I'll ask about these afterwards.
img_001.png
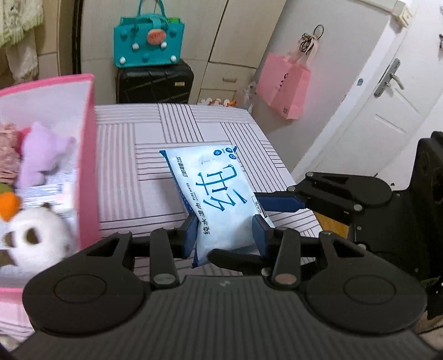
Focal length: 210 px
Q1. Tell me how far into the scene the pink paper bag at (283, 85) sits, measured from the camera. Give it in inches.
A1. 36.2 inches

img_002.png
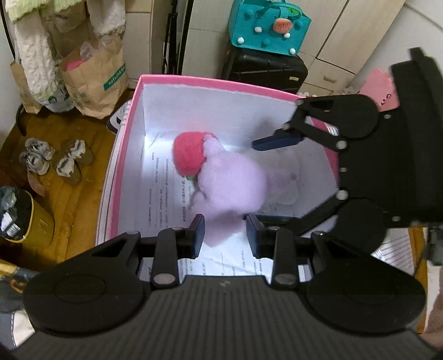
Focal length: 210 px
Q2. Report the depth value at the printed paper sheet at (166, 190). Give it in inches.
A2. 9.5 inches

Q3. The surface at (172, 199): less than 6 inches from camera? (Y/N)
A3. N

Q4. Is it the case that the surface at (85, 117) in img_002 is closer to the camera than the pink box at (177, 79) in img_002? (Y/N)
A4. N

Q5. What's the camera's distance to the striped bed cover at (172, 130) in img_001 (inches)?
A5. 14.6 inches

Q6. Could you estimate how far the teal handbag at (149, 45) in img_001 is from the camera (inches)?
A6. 27.3 inches

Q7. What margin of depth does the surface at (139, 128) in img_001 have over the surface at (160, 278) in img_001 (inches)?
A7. 11.4 inches

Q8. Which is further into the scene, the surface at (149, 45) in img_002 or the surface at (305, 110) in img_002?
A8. the surface at (149, 45) in img_002

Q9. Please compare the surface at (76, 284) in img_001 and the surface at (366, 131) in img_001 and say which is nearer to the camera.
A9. the surface at (76, 284) in img_001

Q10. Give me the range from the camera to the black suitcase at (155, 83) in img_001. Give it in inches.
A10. 31.5 inches

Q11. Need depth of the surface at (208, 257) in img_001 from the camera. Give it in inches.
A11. 5.5 inches

